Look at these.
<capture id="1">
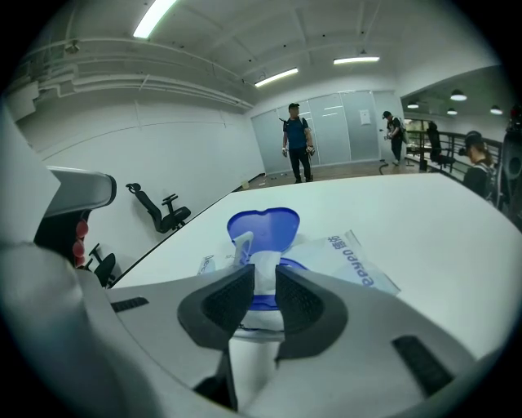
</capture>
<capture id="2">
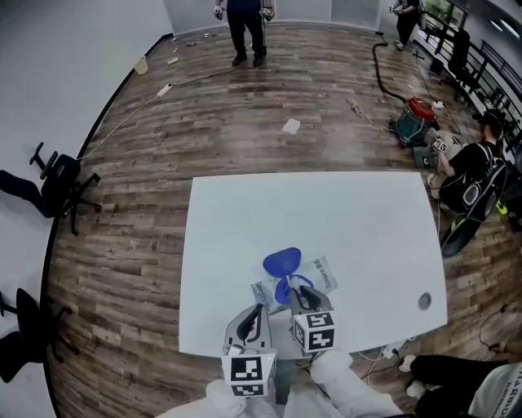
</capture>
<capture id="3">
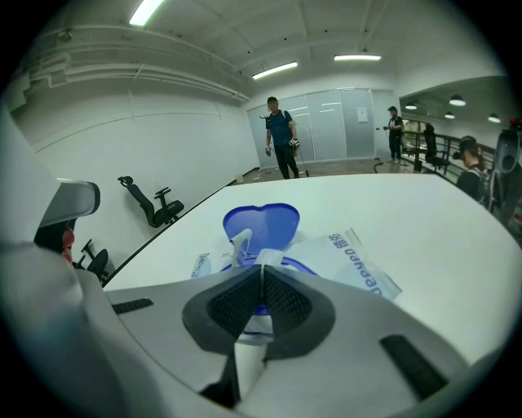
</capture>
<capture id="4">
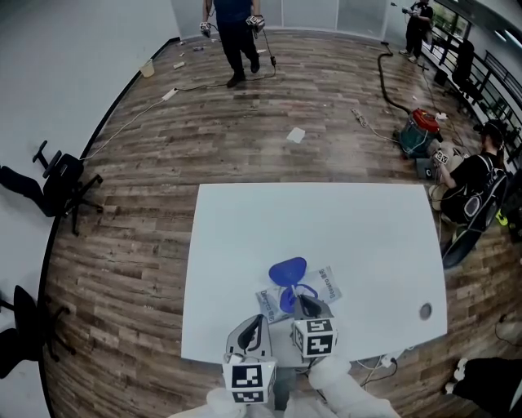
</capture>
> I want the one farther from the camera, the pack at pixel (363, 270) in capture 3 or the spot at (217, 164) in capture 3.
The spot at (217, 164) in capture 3.
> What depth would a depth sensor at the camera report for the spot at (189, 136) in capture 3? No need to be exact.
2.4 m.
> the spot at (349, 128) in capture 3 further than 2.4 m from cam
Yes.
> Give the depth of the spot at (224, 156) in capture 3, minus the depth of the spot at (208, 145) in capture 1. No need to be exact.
0.5 m.
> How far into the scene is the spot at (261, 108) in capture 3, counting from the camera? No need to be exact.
3.8 m.
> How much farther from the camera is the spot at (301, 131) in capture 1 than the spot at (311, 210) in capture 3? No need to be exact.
1.8 m.
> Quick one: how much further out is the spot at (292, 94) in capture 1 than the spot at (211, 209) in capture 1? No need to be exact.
2.8 m.
